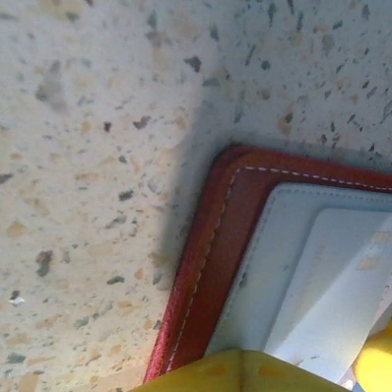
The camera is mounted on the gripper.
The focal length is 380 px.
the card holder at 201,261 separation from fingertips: 37 mm
